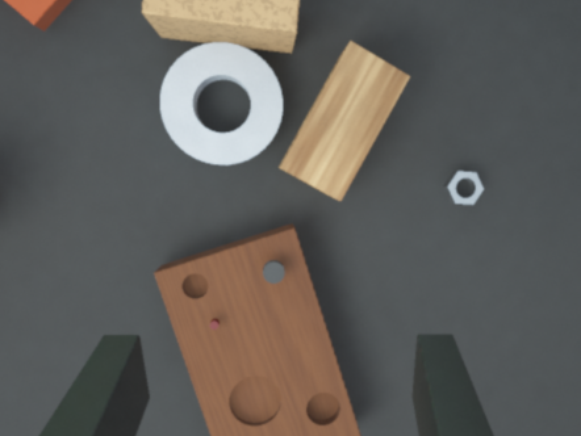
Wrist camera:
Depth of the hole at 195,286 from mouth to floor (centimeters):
0.6
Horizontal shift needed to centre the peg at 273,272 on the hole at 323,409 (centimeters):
8.6
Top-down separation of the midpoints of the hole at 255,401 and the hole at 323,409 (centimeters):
3.9
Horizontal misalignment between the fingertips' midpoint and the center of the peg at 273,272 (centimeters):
1.6
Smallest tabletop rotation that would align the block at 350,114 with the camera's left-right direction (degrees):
61
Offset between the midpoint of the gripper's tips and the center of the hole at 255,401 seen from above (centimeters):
9.0
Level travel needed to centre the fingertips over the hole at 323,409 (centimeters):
10.1
